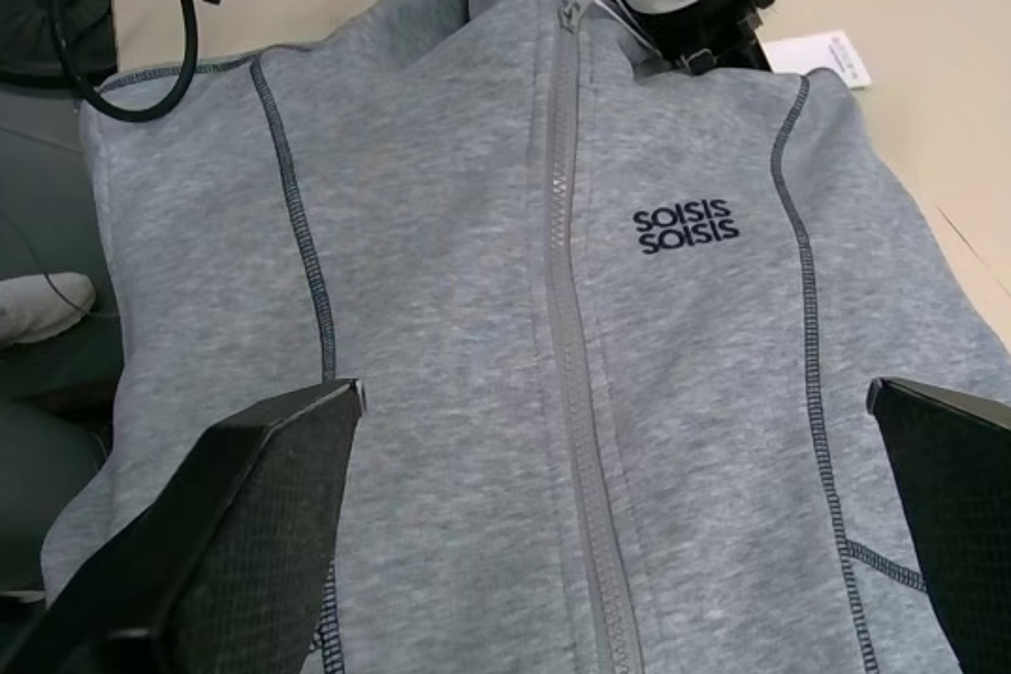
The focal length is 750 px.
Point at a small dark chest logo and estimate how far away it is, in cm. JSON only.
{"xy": [686, 228], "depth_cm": 30.4}
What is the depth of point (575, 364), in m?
0.268
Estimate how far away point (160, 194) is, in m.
0.294
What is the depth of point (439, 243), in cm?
28.2
